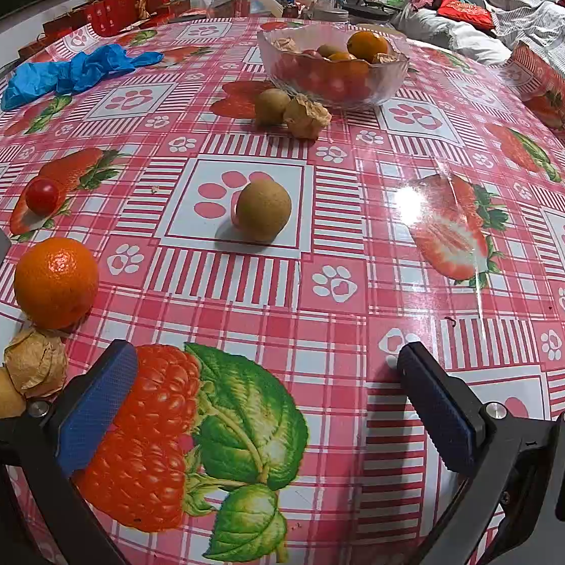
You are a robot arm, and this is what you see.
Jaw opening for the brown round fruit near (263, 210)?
0.025 m or so.
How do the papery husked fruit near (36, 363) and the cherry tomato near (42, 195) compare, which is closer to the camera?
the papery husked fruit
